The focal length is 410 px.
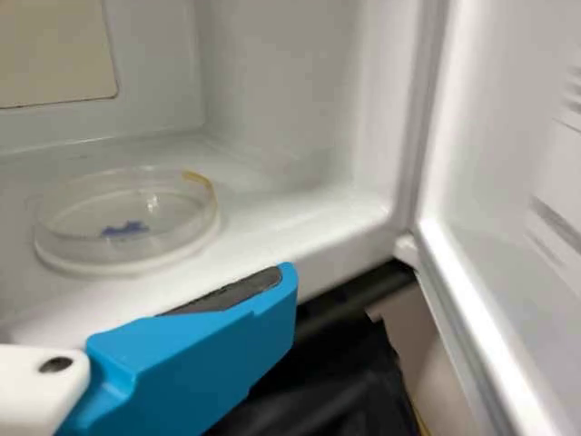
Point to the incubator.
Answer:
(282,82)

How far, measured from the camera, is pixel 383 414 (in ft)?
0.840

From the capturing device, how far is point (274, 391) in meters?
0.258
